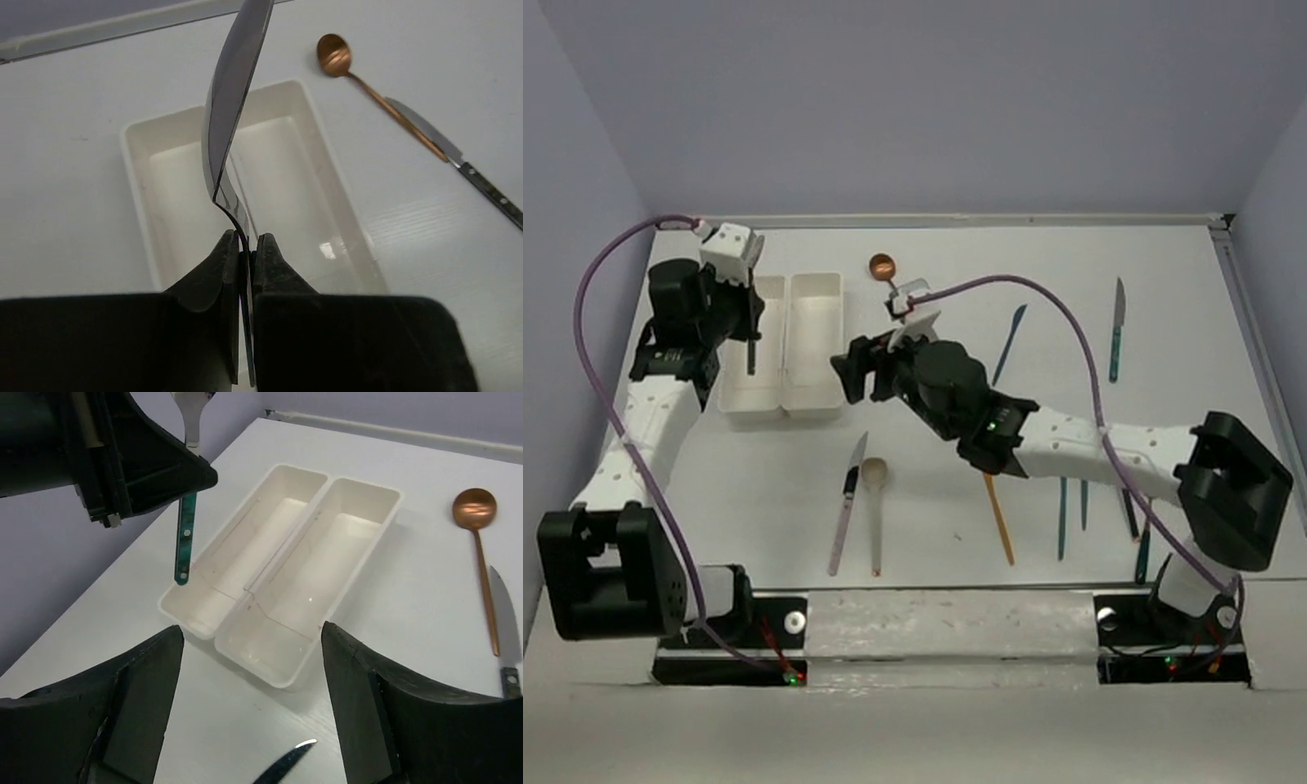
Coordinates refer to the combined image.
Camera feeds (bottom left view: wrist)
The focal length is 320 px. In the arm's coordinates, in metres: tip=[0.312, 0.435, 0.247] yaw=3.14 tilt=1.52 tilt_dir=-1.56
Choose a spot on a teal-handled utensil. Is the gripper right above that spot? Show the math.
Teal-handled utensil: pixel (184, 535)
Spot straight below the gripper: (318, 737)
Error right in the image ≈ -0.075 m
Error up in the image ≈ 0.129 m
Image right, in the arm's axes = (cos(yaw), sin(yaw)) = (cos(3.14), sin(3.14)) = (-1.000, 0.002)
Image up, in the arm's axes = (-sin(yaw), cos(yaw)) = (-0.002, -1.000)
Move = error right · image right + error up · image up = -0.075 · (-1.000, 0.002) + 0.129 · (-0.002, -1.000) = (0.075, -0.129) m
Target = tip + move = (0.312, 0.435) + (0.075, -0.129) = (0.387, 0.306) m
Distance to move = √(0.075² + (-0.129)²) = 0.149 m
Lined up (within 0.02 m)? 0.149 ≥ 0.02, so no
